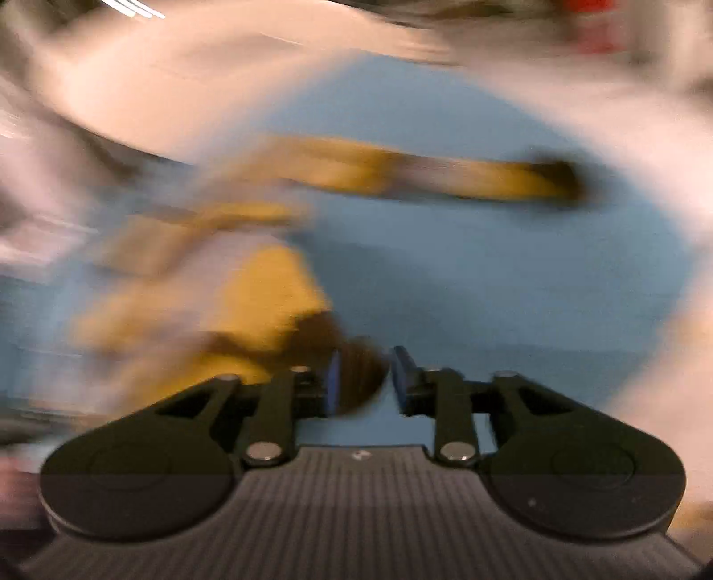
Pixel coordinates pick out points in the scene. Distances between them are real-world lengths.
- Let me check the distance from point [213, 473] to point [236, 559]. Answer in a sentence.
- It's about 20 millimetres.
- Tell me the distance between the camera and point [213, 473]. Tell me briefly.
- Estimated at 50 millimetres.
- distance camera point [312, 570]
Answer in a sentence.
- I'd estimate 33 millimetres.
